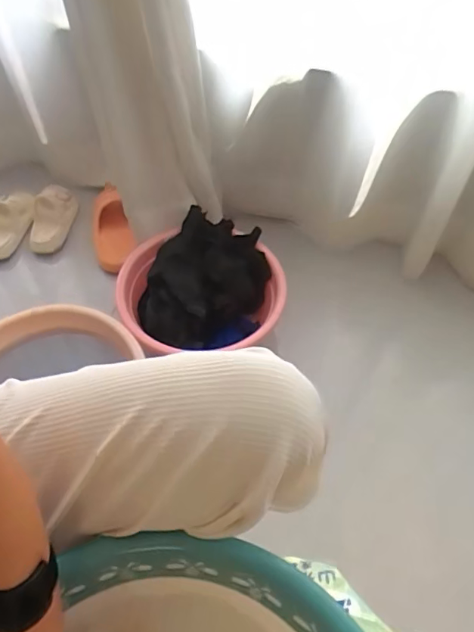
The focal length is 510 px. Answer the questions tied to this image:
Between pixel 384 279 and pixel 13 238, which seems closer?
pixel 13 238

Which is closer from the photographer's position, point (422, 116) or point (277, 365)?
point (277, 365)

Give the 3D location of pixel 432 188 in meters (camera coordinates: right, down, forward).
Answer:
(0.353, -0.230, 0.944)

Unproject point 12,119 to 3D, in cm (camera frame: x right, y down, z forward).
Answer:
(-48.8, -42.6, 109.1)

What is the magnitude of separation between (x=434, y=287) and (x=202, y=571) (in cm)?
88.9

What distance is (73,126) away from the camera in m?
1.031

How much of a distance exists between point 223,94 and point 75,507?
30.59 inches

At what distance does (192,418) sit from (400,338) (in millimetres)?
967

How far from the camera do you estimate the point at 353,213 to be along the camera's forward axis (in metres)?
1.033

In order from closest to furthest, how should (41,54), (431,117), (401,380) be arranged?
(431,117) → (41,54) → (401,380)

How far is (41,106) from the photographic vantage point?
1032 millimetres

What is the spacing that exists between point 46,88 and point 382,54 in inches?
25.02

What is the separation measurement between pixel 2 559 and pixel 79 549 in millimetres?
110

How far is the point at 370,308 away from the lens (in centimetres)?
120.1

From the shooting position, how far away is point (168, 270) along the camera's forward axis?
873 mm

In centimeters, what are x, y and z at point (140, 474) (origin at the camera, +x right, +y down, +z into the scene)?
(-7.3, 11.8, 37.1)

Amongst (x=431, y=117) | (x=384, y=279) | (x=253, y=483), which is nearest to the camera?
(x=253, y=483)

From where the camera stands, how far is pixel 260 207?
3.602 feet

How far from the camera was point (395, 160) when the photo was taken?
3.034ft

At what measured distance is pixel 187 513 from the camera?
1.257 ft

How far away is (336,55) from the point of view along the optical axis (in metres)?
0.787

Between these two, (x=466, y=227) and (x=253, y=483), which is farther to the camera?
(x=466, y=227)

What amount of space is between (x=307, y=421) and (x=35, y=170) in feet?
3.453
